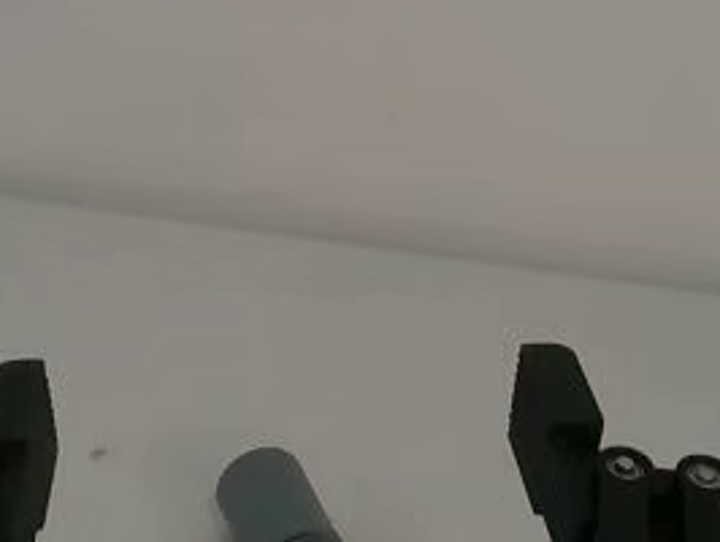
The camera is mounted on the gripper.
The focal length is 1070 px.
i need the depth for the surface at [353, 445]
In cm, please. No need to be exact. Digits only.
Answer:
36
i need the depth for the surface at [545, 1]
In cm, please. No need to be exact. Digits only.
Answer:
40
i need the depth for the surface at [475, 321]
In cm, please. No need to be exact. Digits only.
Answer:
43
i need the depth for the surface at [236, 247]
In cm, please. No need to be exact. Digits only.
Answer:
45
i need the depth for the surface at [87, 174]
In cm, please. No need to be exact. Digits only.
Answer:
46
